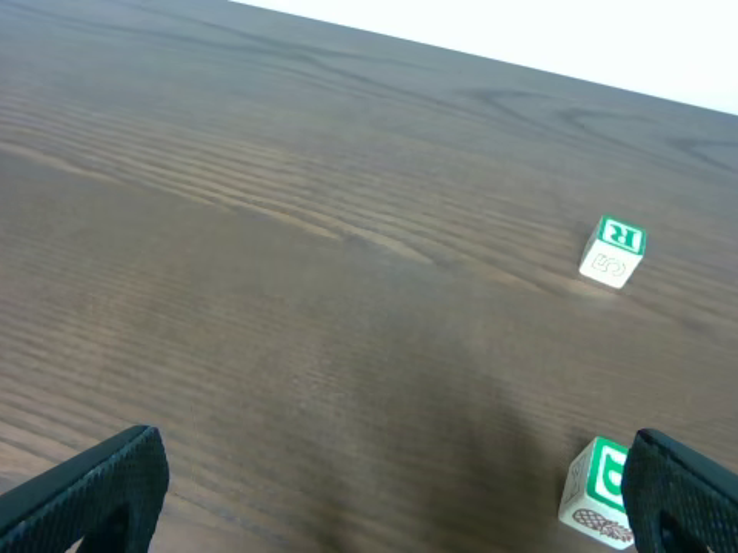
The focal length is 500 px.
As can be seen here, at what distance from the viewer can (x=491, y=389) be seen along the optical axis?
0.26m

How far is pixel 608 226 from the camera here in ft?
1.04

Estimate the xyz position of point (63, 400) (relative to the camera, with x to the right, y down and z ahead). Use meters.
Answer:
(-0.141, 0.057, 0.235)

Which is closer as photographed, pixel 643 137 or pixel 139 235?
pixel 139 235

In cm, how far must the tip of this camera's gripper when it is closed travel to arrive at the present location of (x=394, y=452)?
14.5

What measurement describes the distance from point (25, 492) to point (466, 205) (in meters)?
0.33

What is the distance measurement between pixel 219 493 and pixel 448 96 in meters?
0.40

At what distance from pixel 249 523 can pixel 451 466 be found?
0.09 metres

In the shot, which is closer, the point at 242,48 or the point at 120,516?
the point at 120,516

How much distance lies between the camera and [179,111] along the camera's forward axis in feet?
1.36

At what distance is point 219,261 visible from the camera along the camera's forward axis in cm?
30.3

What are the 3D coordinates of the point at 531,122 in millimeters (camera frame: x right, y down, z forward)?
(153, -146, 465)

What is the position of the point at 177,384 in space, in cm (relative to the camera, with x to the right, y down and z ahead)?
(-9.3, 5.3, 24.6)

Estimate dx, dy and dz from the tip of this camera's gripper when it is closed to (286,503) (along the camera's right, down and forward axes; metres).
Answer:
(-0.038, 0.062, 0.117)

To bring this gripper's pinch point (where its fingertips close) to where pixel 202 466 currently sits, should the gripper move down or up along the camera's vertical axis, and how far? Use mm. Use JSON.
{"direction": "down", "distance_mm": 49}

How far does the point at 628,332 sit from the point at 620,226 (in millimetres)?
71

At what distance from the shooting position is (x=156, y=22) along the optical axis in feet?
1.73

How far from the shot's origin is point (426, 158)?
40.3 centimetres

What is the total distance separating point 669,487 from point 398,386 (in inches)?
7.17

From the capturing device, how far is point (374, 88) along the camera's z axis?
0.48 metres

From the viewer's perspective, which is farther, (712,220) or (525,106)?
(525,106)

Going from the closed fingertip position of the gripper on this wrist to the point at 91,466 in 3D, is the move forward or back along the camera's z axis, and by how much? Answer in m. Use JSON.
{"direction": "back", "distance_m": 0.019}

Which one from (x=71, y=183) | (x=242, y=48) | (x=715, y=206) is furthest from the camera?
(x=242, y=48)

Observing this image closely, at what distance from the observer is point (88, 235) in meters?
0.31

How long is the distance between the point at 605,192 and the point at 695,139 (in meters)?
0.17

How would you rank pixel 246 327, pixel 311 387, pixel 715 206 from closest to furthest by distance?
pixel 311 387, pixel 246 327, pixel 715 206

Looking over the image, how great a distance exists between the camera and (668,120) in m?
0.50
